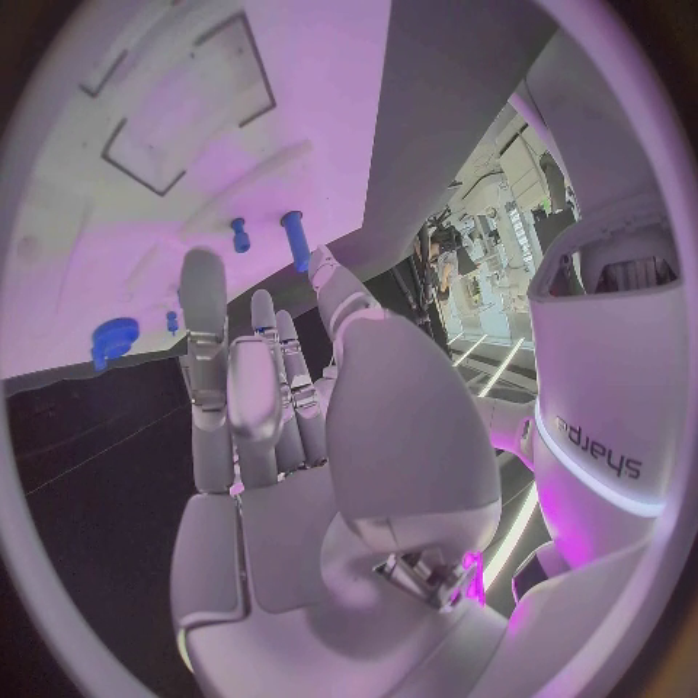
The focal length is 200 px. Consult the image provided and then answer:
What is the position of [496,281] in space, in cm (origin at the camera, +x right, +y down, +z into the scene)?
(269.4, -94.6, 275.9)

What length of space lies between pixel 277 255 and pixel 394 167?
0.514ft

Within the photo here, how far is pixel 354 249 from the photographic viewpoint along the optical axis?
0.343 m

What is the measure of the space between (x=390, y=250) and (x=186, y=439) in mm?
959

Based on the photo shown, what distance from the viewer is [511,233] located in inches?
81.87

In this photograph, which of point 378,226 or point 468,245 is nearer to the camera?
point 378,226

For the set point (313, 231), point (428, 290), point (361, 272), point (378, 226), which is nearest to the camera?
point (313, 231)

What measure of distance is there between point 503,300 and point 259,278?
3.997 metres

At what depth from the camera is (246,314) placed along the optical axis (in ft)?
1.226

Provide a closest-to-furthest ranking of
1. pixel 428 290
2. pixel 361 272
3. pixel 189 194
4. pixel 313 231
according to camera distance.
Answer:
pixel 189 194 < pixel 313 231 < pixel 361 272 < pixel 428 290

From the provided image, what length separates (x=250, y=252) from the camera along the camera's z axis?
0.602ft

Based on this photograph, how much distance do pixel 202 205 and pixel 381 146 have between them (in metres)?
0.144

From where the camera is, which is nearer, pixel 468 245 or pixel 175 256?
pixel 175 256

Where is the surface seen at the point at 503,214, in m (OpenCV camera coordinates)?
(2.301, -1.539, 2.006)

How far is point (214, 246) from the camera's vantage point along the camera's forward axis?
141 millimetres

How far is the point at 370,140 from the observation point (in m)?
0.121

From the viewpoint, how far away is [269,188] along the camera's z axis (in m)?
0.121

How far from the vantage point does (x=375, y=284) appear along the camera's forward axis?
0.716m

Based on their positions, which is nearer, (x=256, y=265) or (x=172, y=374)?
(x=256, y=265)

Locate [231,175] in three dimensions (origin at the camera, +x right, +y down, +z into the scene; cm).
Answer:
(-6.9, -8.7, 9.3)

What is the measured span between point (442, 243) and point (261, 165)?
2.997 metres

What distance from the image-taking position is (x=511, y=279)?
8.205 ft

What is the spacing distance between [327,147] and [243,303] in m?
0.261
